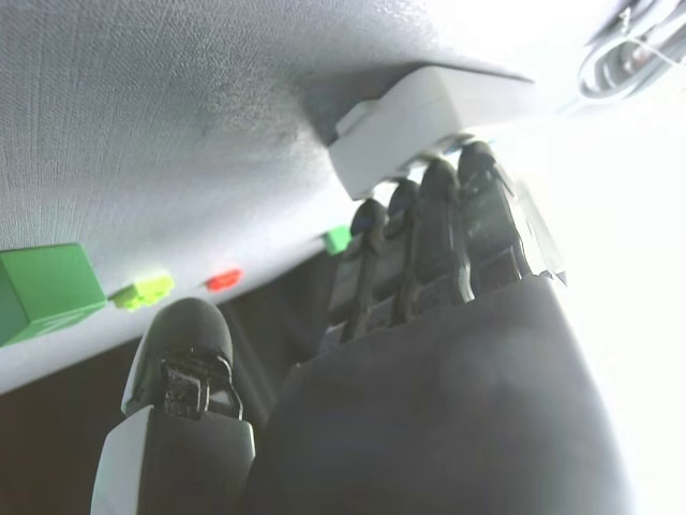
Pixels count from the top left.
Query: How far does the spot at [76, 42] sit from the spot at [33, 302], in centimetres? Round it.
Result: roughly 11 centimetres
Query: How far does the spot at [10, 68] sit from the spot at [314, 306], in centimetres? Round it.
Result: roughly 77 centimetres
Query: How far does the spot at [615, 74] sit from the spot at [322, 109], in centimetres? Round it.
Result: roughly 23 centimetres
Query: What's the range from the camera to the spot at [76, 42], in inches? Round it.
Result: roughly 3 inches
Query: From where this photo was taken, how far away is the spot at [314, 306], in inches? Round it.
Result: roughly 33 inches
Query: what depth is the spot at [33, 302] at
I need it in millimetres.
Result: roughly 128 millimetres
